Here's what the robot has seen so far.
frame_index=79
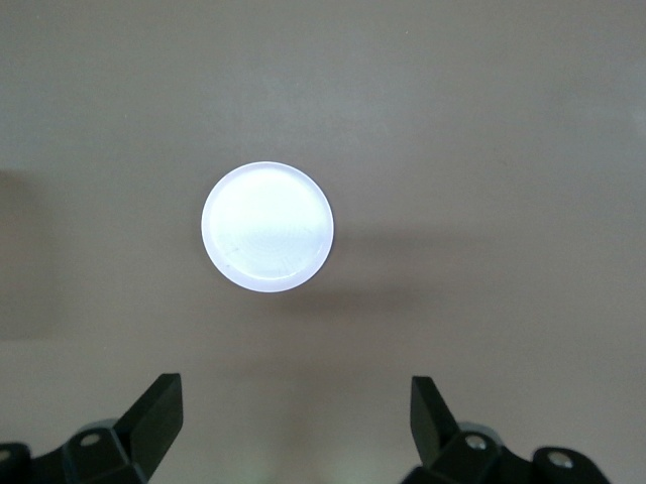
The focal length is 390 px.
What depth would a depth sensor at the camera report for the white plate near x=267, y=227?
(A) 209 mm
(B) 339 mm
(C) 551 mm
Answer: C
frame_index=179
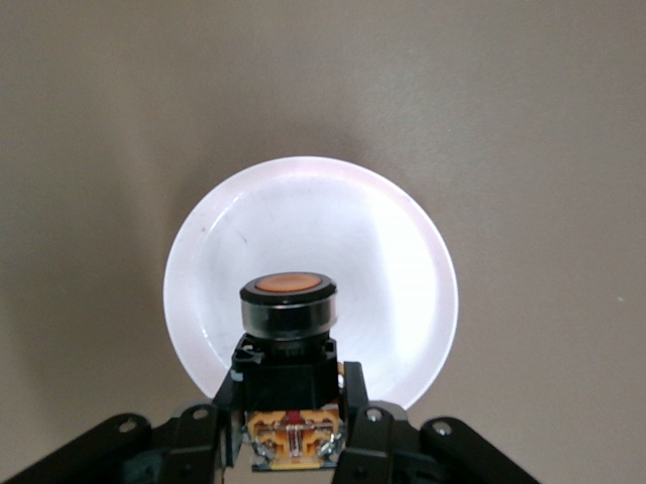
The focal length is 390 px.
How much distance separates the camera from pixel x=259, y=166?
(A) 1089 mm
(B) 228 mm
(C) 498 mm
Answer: B
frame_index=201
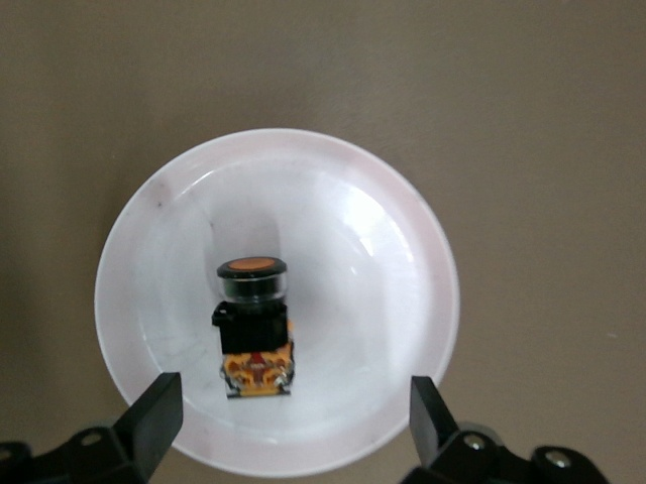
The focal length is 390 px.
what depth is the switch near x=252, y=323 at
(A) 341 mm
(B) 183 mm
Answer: B
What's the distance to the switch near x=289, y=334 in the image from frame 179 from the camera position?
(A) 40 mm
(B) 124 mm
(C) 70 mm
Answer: B
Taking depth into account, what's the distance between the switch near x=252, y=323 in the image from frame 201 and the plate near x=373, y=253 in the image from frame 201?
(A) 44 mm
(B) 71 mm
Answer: B
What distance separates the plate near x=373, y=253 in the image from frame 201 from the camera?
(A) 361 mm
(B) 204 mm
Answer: B
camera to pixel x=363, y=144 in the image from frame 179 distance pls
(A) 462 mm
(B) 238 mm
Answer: B
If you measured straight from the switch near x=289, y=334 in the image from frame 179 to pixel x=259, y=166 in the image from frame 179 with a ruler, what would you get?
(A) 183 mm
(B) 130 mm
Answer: B
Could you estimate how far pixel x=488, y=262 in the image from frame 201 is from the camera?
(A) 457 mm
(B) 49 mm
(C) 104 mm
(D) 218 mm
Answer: D
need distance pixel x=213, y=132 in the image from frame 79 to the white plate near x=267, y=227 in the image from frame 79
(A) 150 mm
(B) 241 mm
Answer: A
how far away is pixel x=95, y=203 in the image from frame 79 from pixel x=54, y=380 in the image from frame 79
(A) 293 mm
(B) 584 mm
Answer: A
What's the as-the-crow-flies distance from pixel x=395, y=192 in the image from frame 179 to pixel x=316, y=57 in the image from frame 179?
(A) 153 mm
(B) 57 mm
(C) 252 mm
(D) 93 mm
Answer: D
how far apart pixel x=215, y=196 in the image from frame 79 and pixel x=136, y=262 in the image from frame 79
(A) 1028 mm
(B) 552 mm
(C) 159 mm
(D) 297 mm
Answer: C
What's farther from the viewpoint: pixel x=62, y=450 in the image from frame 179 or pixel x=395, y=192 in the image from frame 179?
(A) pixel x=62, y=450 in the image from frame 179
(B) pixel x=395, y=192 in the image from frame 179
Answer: B
